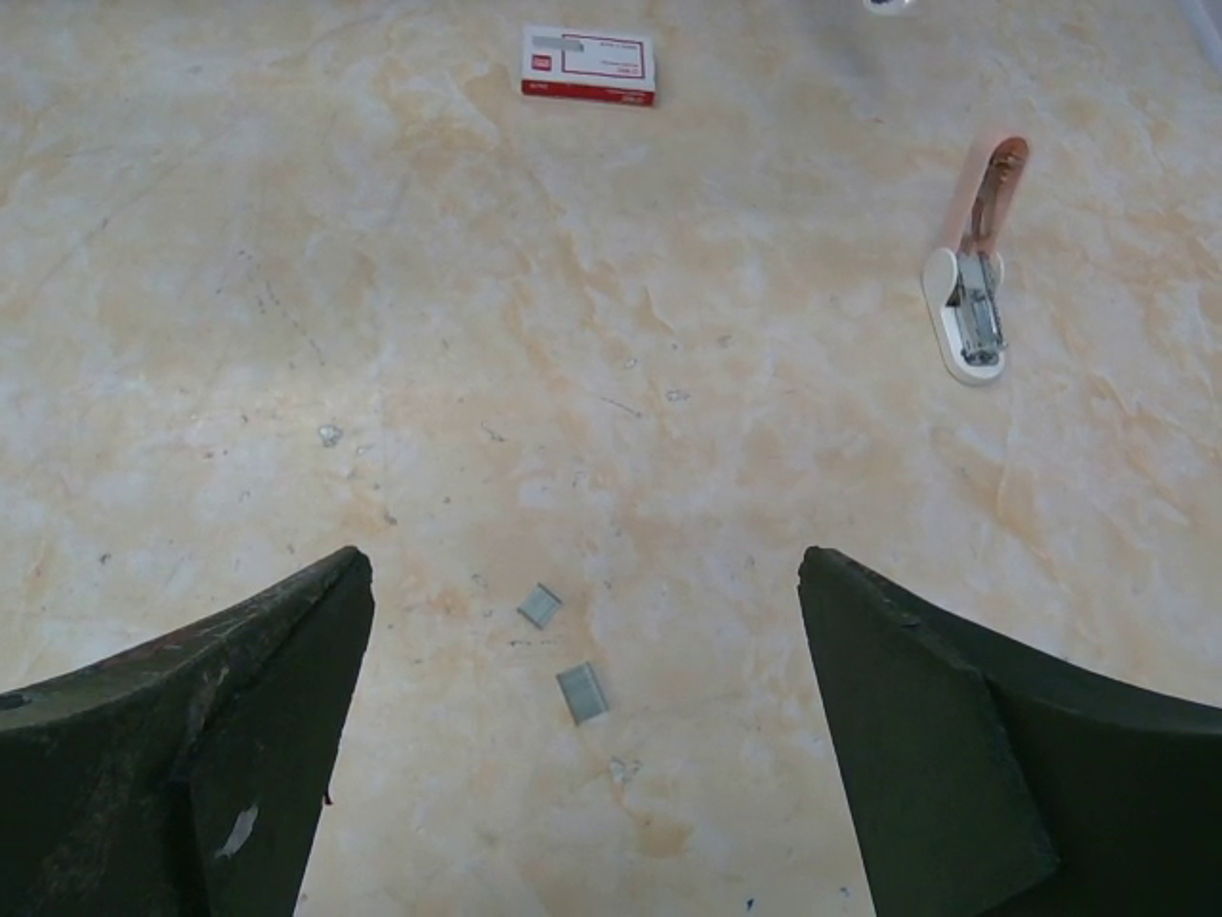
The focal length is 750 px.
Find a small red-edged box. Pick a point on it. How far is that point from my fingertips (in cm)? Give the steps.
Where the fingertips would meet: pixel (592, 566), depth ≈ 14.9 cm
Small red-edged box: pixel (600, 65), depth ≈ 38.0 cm
Ahead = object depth - fingertip depth = 38.0 - 14.9 = 23.1 cm
Right of the fingertips ≈ -0.2 cm
Down from the fingertips ≈ -22.4 cm
Total distance = √(ahead² + right² + down²) = √(23.1² + (-0.2)² + (-22.4)²) = 32.2 cm
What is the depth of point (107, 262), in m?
0.314
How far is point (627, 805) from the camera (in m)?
0.265
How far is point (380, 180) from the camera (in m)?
0.349
